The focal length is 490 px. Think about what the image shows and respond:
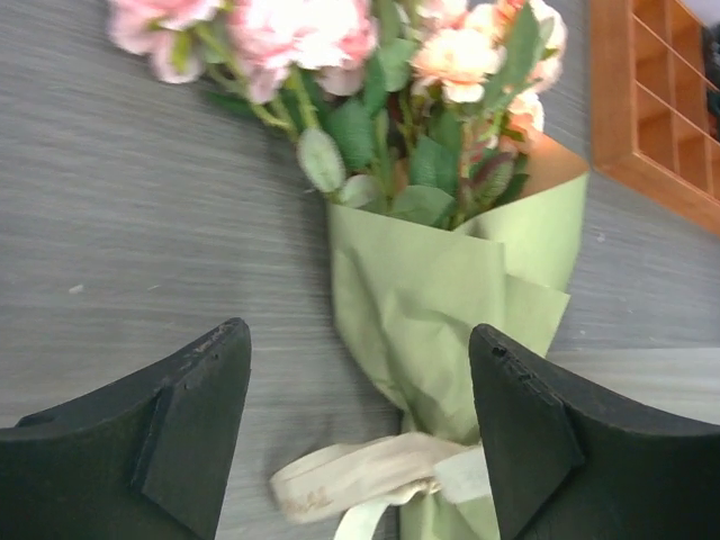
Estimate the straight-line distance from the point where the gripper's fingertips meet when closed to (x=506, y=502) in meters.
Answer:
0.063

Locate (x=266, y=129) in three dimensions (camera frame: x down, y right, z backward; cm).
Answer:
(-9.1, -6.1, -31.7)

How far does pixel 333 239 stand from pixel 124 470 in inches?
9.05

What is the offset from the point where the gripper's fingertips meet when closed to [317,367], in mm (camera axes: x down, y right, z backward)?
(43, -26, -161)

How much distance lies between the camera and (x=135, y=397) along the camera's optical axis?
0.085 metres

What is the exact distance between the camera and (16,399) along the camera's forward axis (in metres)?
0.224

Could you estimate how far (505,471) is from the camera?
0.107m

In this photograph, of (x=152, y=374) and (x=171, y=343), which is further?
(x=171, y=343)

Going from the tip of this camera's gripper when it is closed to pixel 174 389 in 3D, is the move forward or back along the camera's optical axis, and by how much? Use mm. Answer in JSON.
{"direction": "back", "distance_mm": 59}

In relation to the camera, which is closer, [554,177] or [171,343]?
[171,343]

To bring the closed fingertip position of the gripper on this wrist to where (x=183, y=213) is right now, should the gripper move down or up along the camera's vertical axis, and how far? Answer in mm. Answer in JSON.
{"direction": "up", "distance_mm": 51}

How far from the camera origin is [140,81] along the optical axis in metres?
0.277

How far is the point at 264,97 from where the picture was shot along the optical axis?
27.3 centimetres

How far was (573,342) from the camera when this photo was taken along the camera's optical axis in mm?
461

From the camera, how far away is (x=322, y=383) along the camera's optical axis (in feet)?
1.020

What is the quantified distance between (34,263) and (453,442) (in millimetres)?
240

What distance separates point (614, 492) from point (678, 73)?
0.717 m

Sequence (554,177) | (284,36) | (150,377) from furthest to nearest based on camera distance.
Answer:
(554,177) > (284,36) > (150,377)

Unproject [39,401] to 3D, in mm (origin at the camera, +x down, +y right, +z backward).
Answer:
(62, -151, -229)

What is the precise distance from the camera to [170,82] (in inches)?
11.25

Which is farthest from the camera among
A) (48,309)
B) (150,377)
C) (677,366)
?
(677,366)

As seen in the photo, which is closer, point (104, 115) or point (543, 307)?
point (104, 115)

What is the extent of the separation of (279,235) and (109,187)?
9.9 cm

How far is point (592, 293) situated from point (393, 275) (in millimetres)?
307

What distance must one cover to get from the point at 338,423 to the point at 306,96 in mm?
202

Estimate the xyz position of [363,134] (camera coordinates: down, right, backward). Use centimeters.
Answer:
(-8.3, 0.3, -29.7)

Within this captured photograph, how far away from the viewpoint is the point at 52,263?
24.0cm
